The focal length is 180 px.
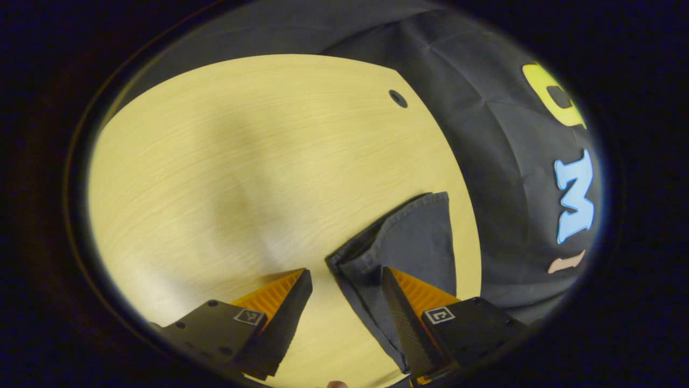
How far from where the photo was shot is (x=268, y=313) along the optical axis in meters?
0.065

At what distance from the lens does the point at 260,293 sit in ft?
0.274

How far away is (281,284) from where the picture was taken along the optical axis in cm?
9.9

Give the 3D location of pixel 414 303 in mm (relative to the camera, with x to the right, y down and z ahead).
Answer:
(41, 70, 76)

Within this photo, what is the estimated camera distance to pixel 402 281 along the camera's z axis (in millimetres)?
107

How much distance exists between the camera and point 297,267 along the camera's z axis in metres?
0.134

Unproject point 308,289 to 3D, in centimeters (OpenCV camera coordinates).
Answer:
(-2.9, 8.5, 12.0)

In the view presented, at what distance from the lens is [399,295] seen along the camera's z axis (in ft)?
0.288

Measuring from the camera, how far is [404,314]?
6.8 cm

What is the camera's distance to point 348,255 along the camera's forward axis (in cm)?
15.1

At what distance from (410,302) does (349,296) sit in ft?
0.288

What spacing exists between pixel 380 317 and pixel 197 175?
247mm

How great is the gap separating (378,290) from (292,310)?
102 millimetres

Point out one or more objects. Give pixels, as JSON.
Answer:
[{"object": "jeans", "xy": [414, 237]}]
